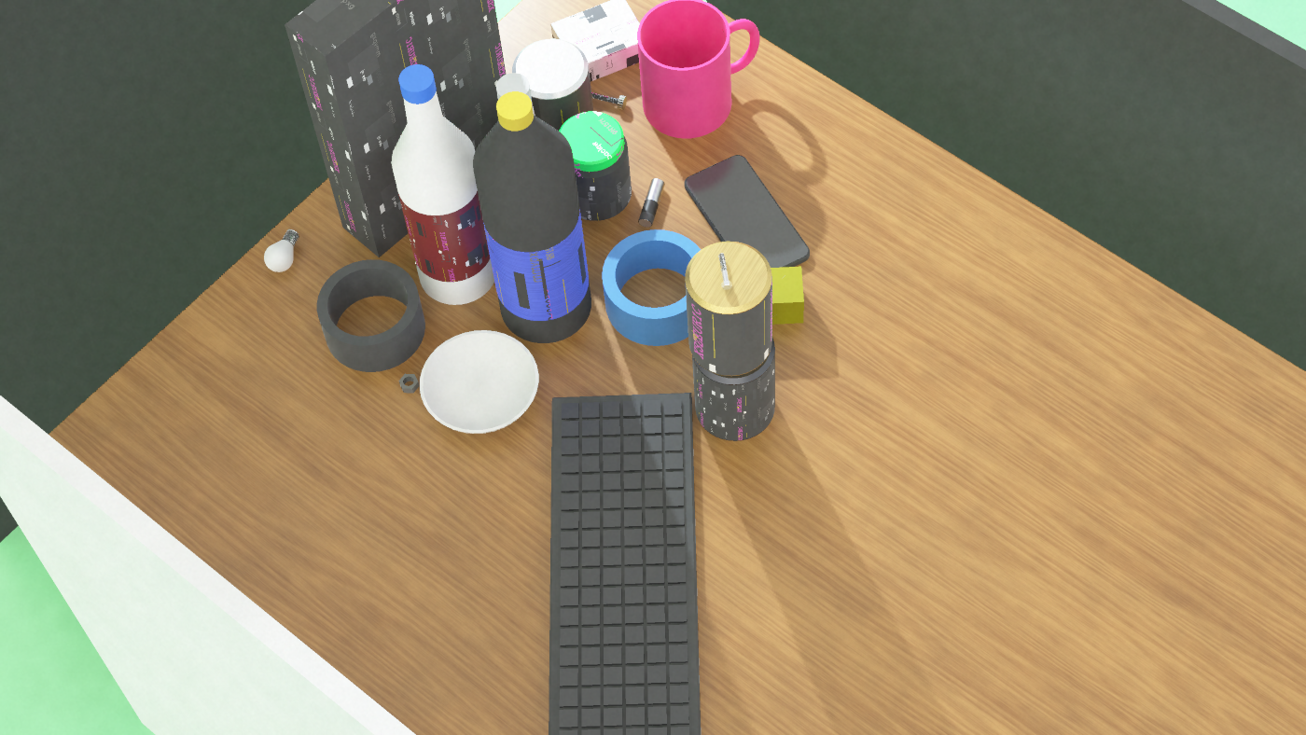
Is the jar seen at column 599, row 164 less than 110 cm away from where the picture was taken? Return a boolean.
False
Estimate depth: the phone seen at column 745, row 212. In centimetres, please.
222
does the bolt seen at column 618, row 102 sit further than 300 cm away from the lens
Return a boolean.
False
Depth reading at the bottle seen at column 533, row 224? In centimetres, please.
199
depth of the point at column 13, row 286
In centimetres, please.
250
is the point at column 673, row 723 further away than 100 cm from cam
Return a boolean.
True
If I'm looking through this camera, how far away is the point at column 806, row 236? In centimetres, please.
221
